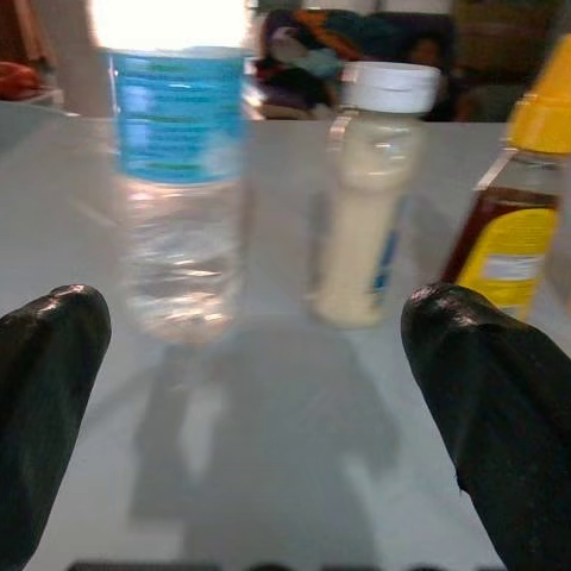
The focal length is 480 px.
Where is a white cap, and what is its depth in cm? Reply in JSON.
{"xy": [376, 86], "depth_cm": 21.8}
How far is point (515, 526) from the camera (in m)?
0.067
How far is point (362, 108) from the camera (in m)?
0.228
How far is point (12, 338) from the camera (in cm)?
7.3
